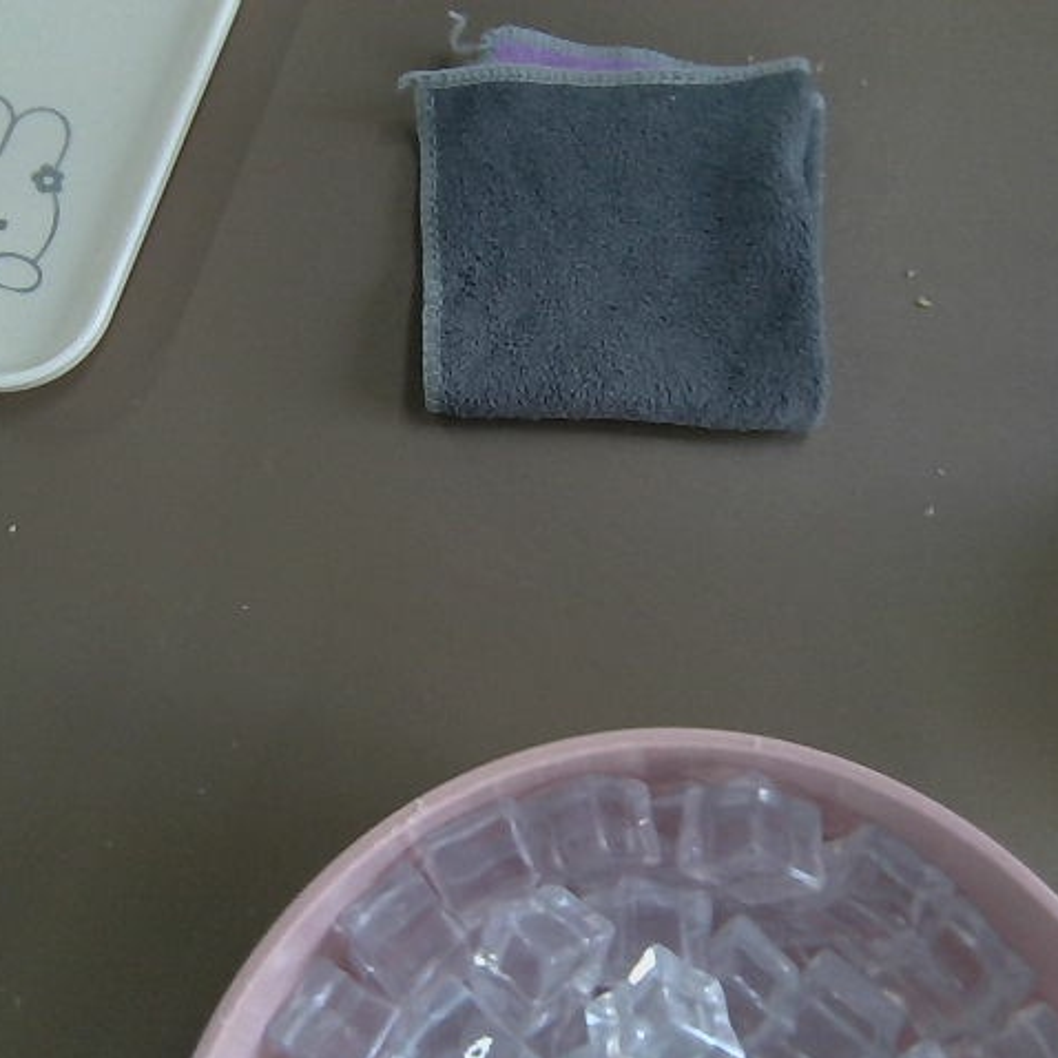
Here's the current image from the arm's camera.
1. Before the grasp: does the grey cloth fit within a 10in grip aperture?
yep
